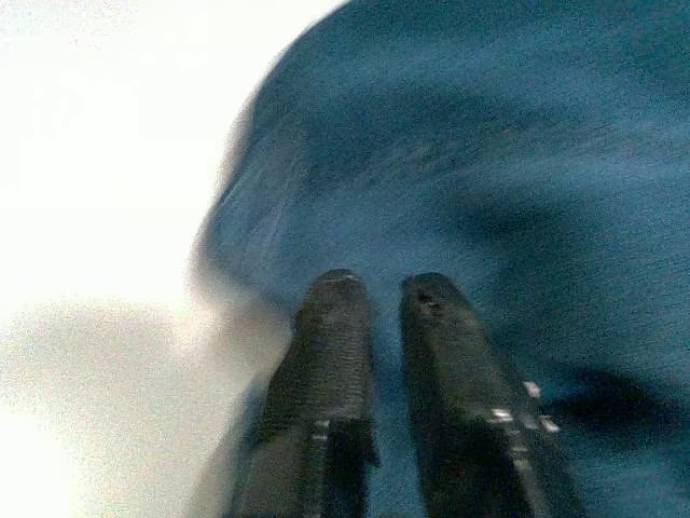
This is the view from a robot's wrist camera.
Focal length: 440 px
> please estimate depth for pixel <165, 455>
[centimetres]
12.6
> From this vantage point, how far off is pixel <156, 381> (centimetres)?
14.0
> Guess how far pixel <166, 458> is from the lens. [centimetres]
12.5
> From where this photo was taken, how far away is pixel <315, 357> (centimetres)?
6.4
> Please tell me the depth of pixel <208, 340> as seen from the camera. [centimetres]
15.0
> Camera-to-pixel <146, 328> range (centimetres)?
15.1
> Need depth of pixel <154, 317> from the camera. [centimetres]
15.4
